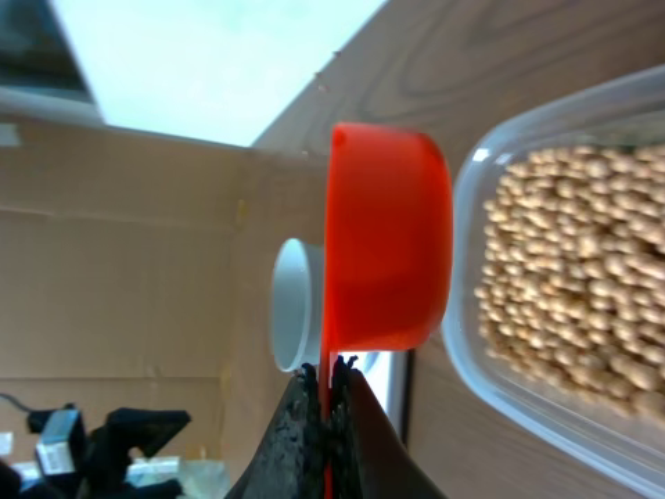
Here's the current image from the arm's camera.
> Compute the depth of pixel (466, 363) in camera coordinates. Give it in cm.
roughly 19.6 centimetres
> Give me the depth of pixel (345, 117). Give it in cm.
roughly 54.6 centimetres
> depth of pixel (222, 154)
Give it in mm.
roughly 1152 millimetres
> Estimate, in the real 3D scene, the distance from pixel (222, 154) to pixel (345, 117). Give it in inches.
roughly 26.9 inches
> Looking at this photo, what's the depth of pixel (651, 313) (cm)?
roughly 14.9 centimetres
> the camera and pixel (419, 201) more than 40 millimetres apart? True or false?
true
